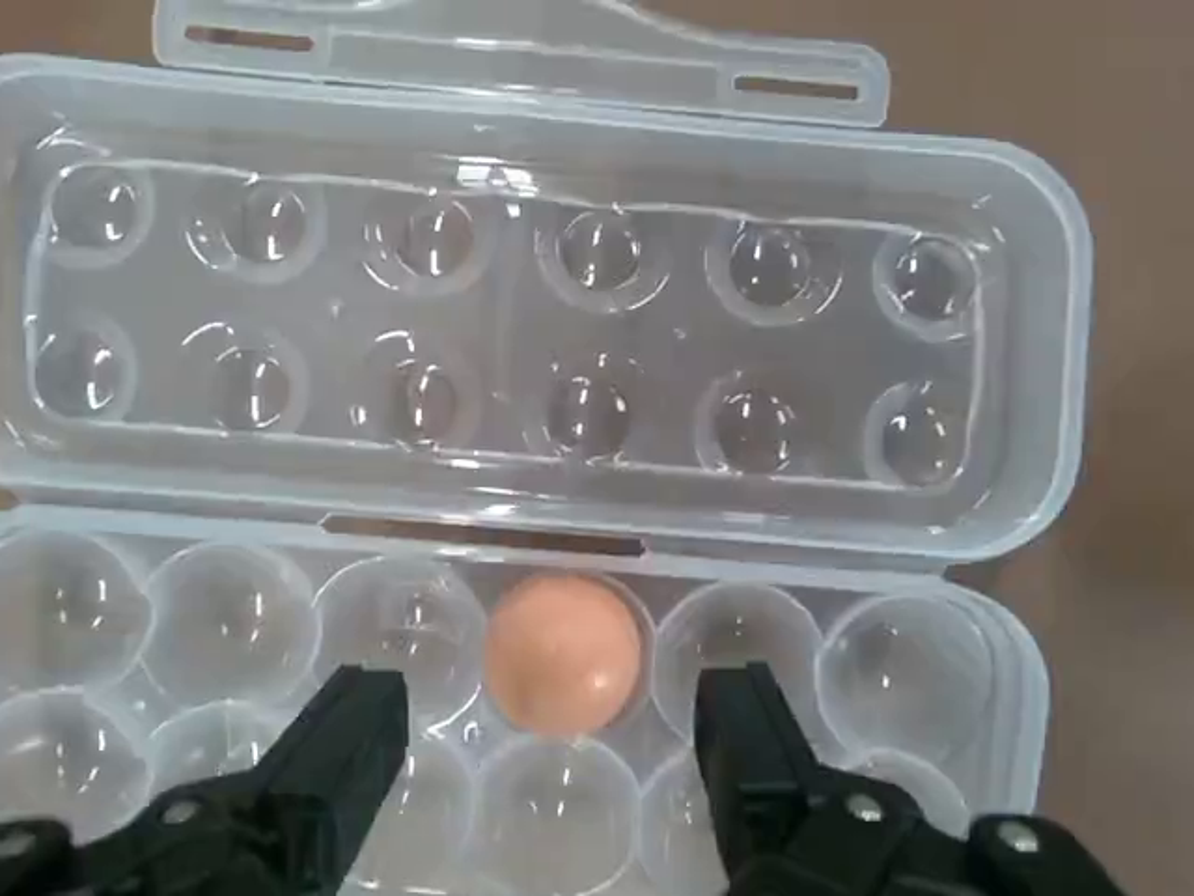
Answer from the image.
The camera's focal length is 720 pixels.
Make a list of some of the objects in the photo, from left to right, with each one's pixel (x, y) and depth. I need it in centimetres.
1. clear plastic egg carton: [133, 667], 20.5 cm
2. brown egg: [564, 652], 18.0 cm

